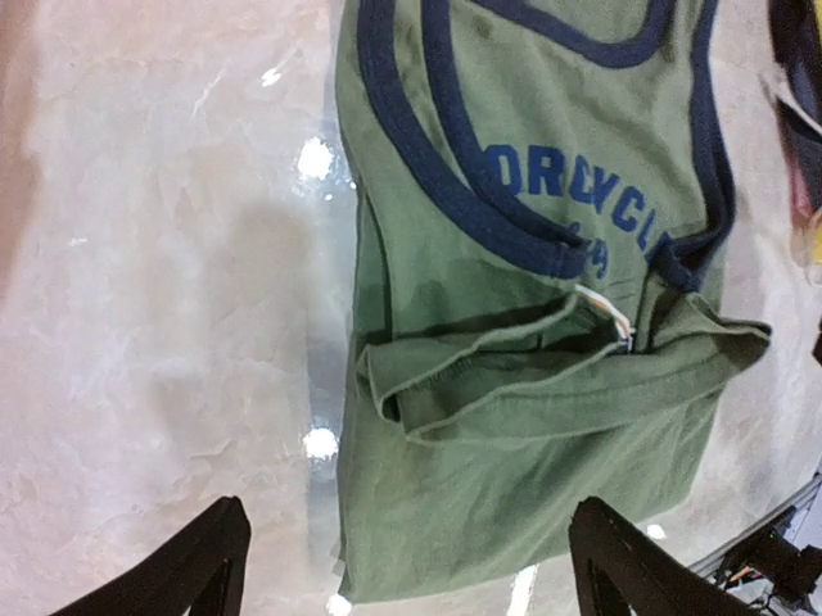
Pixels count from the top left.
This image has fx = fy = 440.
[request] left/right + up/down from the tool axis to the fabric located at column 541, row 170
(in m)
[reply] That's 0.068 meters to the right and 0.059 meters up.
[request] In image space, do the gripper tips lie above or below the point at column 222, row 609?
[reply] The gripper tips appear above the point at column 222, row 609 in the photo.
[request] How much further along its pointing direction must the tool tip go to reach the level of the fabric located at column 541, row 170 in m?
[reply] 0.160 meters in the pointing direction.
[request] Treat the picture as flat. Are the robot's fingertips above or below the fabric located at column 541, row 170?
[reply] In the picture, the robot's fingertips are below the fabric located at column 541, row 170.
